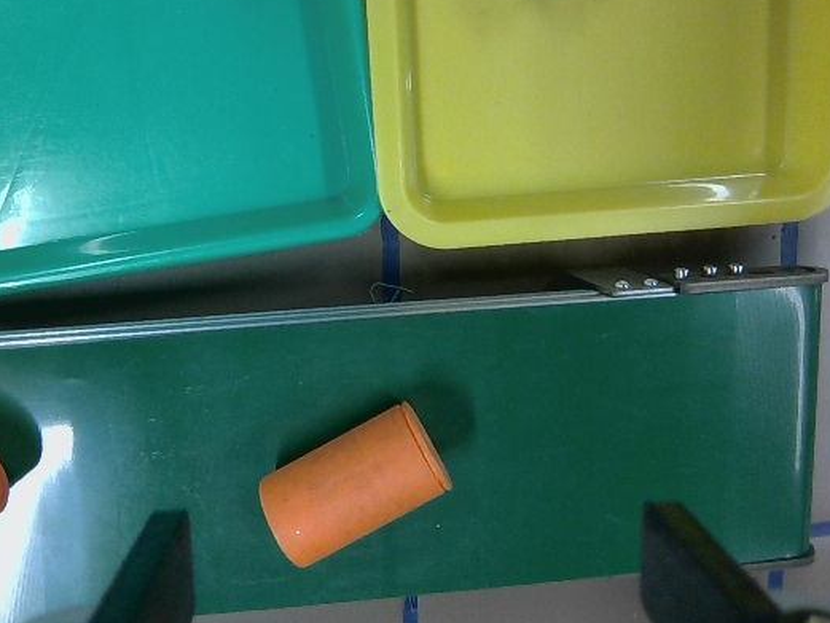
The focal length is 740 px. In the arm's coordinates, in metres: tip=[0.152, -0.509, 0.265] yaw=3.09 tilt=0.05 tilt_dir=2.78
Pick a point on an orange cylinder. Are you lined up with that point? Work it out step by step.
Orange cylinder: at (379, 470)
Spot straight below the gripper: (362, 332)
Offset right in the picture ≈ 0.006 m
Offset up in the picture ≈ -0.060 m
Picture right, in the arm's axes = (cos(yaw), sin(yaw)) = (cos(3.09), sin(3.09)) = (-0.999, 0.052)
Picture up, in the arm's axes = (-sin(yaw), cos(yaw)) = (-0.052, -0.999)
Move = offset right · picture right + offset up · picture up = 0.006 · (-0.999, 0.052) + (-0.060) · (-0.052, -0.999) = (-0.003, 0.060) m
Target = tip + move = (0.152, -0.509) + (-0.003, 0.060) = (0.149, -0.449) m
Distance to move = √((-0.003)² + 0.060²) = 0.060 m
Lined up (within 0.02 m)? 0.060 ≥ 0.02, so no
